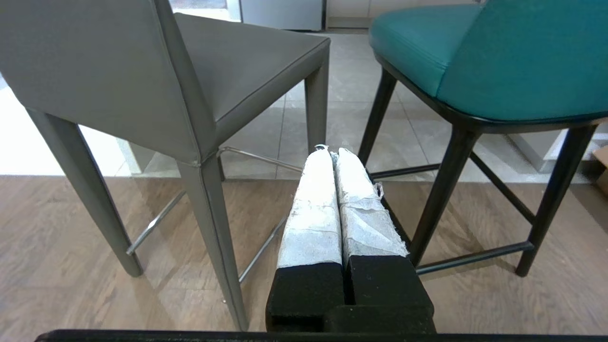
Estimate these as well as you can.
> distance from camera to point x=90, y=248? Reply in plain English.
Judging by eye, point x=90, y=248 is 91.0 cm from the camera.
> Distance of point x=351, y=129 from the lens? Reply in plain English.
From the lens, point x=351, y=129 is about 138.9 cm away.
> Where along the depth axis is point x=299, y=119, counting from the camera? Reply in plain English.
Point x=299, y=119 is at a depth of 143.4 cm.
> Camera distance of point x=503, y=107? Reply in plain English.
Seen from the camera, point x=503, y=107 lies at a depth of 42.7 cm.
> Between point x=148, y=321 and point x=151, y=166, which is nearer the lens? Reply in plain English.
Depth-wise, of point x=151, y=166 and point x=148, y=321, the nearer is point x=148, y=321.
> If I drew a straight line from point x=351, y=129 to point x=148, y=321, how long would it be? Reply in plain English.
In the real scene, point x=351, y=129 and point x=148, y=321 are separated by 103.6 cm, point to point.
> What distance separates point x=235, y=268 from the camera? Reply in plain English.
Point x=235, y=268 has a depth from the camera of 59.1 cm.
